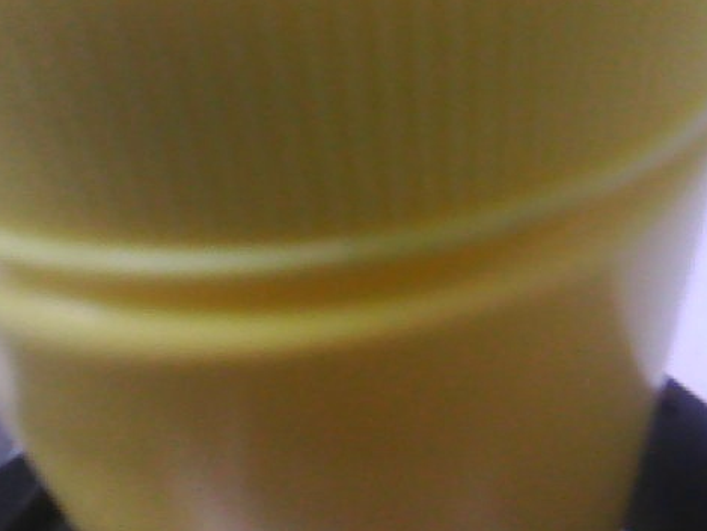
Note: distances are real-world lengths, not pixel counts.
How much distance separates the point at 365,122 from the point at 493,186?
0.023 m

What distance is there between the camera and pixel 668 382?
0.103m

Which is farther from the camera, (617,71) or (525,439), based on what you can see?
(617,71)

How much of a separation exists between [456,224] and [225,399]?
0.040 metres

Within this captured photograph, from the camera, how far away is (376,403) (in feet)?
0.260

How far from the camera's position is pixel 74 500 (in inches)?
3.28

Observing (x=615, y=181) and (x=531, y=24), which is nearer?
(x=531, y=24)

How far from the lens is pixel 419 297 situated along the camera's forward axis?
9.2cm

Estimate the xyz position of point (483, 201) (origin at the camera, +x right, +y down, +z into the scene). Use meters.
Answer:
(0.018, -0.009, 0.103)

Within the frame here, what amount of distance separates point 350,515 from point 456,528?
1.3cm

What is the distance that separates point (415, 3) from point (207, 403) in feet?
0.168

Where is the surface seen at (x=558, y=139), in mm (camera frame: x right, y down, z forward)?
(30, -19, 108)

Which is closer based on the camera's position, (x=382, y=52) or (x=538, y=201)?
(x=382, y=52)

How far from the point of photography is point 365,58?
87mm

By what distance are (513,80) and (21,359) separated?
72mm

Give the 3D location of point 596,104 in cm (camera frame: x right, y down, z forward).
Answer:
(3.7, -2.5, 11.2)

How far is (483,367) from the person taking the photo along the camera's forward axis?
0.084 meters

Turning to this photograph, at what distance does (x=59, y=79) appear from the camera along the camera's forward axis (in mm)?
85

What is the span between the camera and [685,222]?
5.21 inches

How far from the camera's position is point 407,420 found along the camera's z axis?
0.080 meters
